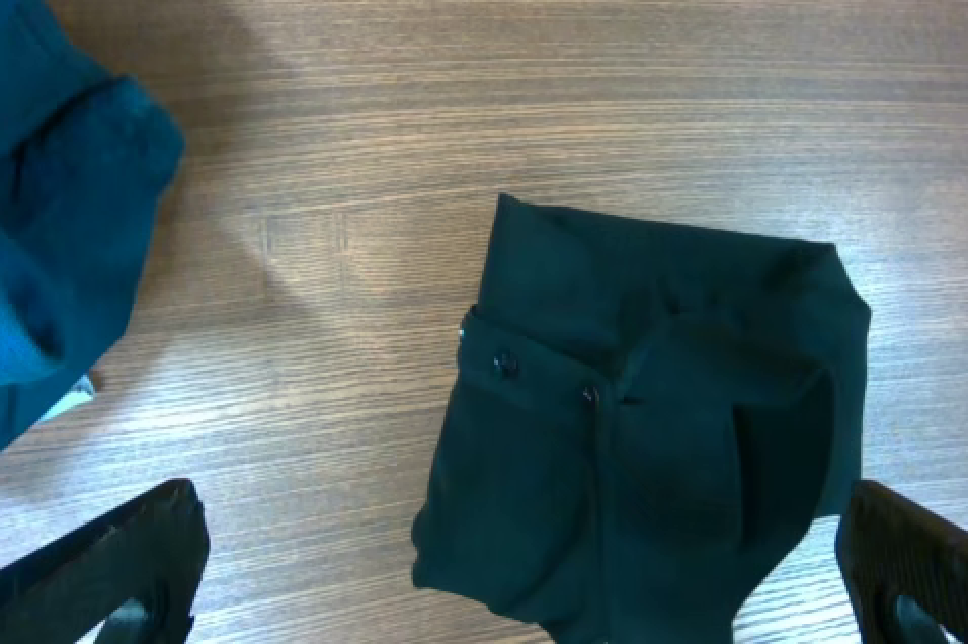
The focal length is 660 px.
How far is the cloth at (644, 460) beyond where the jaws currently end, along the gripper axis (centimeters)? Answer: Approx. 15.1cm.
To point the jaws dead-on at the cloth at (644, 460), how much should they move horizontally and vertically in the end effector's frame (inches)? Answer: 2.0in right, then 4.9in down.
